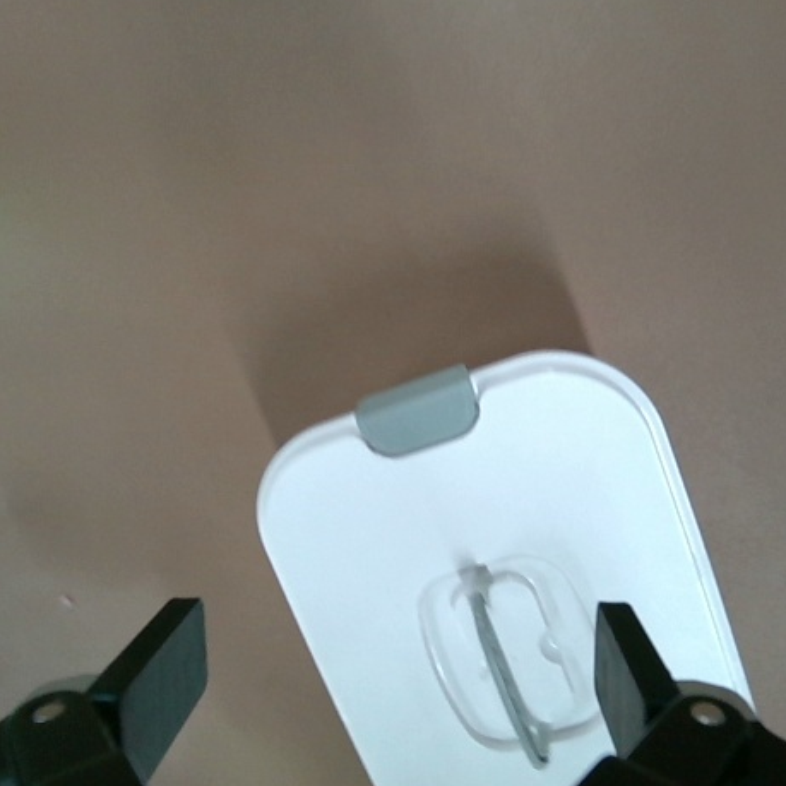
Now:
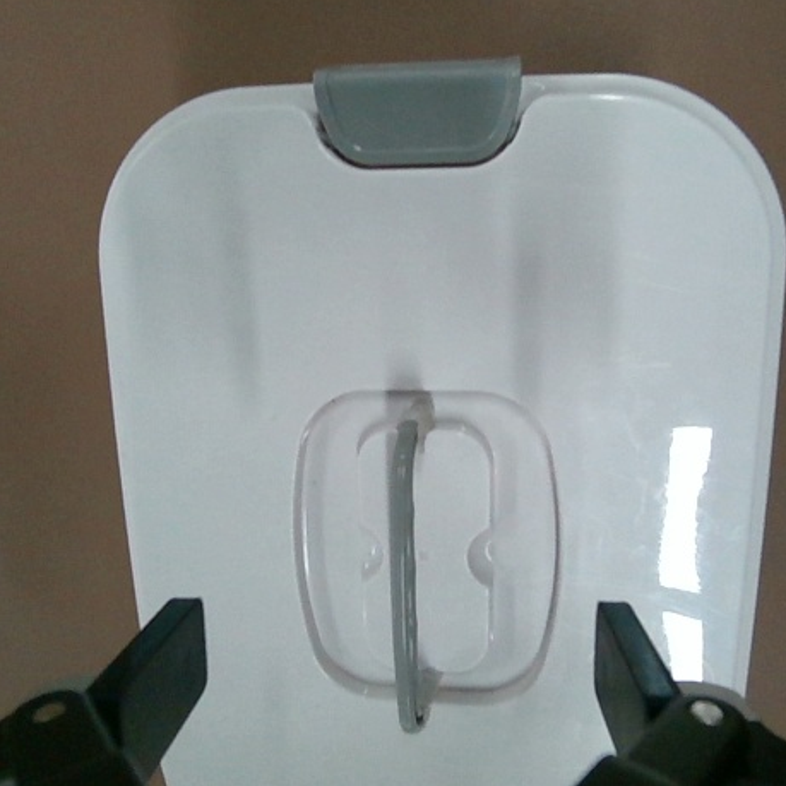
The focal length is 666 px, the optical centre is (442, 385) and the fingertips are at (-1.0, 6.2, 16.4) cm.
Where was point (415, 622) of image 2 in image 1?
[520, 696]
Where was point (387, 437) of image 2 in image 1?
[467, 595]
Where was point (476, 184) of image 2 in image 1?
[467, 446]
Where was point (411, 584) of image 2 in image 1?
[508, 675]
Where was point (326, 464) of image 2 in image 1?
[437, 621]
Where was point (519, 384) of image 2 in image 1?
[533, 545]
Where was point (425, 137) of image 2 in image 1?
[429, 433]
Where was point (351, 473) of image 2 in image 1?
[453, 621]
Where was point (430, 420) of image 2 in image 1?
[489, 578]
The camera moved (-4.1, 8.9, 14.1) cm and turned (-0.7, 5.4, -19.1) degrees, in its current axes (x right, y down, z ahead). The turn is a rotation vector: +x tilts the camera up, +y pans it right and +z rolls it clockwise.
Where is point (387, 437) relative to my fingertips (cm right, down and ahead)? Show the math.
Same point in image 1: (467, 595)
Lens distortion: small
Corrected for the turn = (467, 595) rotated by (0.7, -5.4, 19.1) degrees = (336, 574)
Parallax in y = 574 - 437 = 137 px
Pixels from centre = 574 - 385 = 189 px
Depth = (focal length * move down - pixels from centre * move ahead) / parallax = (666 * 8.9 - 189 * 14.1) / 137 = (5927.4 - 2664.9) / 137 = 3262.5 / 137 = 23.8 cm
Right of the camera = (x - centre x) * depth / focal length = (387 - 442) * 23.8 / 666 = -2.0 cm
Down from the camera = (y - centre y) * depth / focal length = (437 - 385) * 23.8 / 666 = 1.9 cm
Offset = (right, down, depth) - fingertips = (-2.0, 1.9, 23.8) - (-1.0, 6.2, 16.4) = (-1.0, -4.3, 7.4) cm
Would the fingertips close on that exact spot? no
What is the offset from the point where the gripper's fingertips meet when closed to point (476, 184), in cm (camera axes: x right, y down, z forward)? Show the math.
Same point in image 1: (467, 446)
Lens distortion: small
Corrected for the turn = (467, 446) rotated by (0.7, -5.4, 19.1) degrees = (385, 433)
Parallax in y = 433 - 184 = 249 px
Pixels from centre = 433 - 385 = 48 px
Depth = (focal length * move down - pixels from centre * move ahead) / parallax = (666 * 8.9 - 48 * 14.1) / 249 = (5927.4 - 676.8) / 249 = 5250.6 / 249 = 21.1 cm
Right of the camera = (x - centre x) * depth / focal length = (476 - 442) * 21.1 / 666 = 1.1 cm
Down from the camera = (y - centre y) * depth / focal length = (184 - 385) * 21.1 / 666 = -6.4 cm
Offset = (right, down, depth) - fingertips = (1.1, -6.4, 21.1) - (-1.0, 6.2, 16.4) = (2.1, -12.6, 4.7) cm
Would the fingertips close on that exact spot? no
